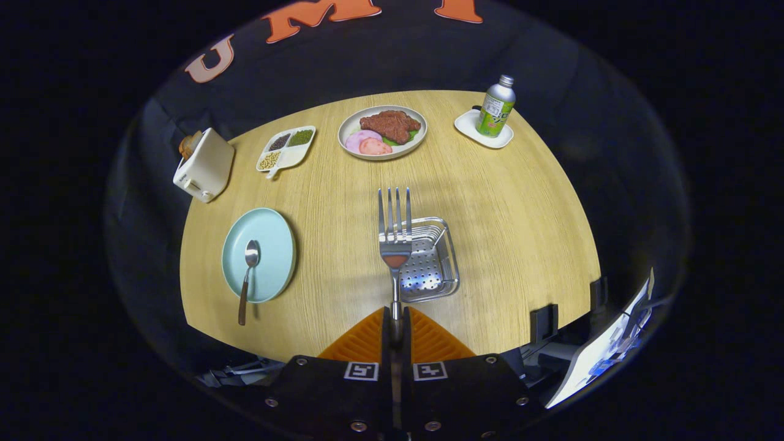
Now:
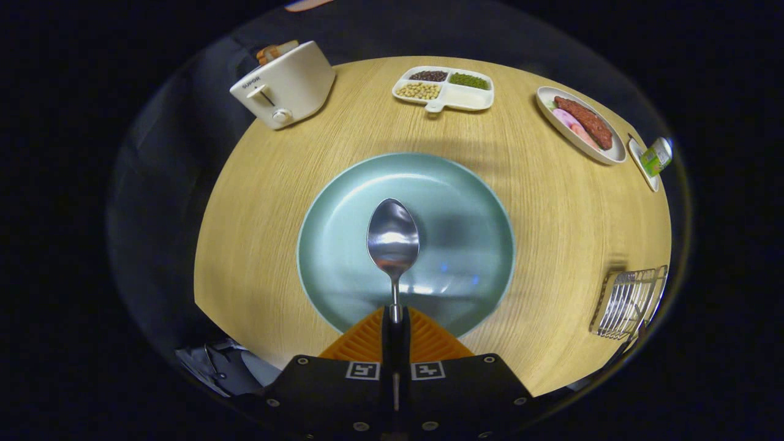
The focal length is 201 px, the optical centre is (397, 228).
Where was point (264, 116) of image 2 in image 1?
[197, 196]
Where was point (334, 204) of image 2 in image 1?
[233, 242]
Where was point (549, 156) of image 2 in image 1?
[337, 177]
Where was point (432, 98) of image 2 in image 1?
[274, 166]
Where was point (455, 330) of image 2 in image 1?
[282, 291]
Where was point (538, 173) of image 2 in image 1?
[326, 193]
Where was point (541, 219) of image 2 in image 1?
[325, 222]
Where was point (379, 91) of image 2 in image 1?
[254, 165]
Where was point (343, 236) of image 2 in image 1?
[240, 256]
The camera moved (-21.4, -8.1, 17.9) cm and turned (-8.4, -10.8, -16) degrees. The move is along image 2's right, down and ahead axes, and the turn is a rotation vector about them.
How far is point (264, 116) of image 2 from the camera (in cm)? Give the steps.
Match in image 1: (197, 196)
Lens distortion: too large to triangulate
Depth by eye ≈ 25.0 cm
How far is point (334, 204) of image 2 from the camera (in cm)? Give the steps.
Match in image 1: (233, 242)
Lens distortion: too large to triangulate
Depth by eye ≈ 21.6 cm
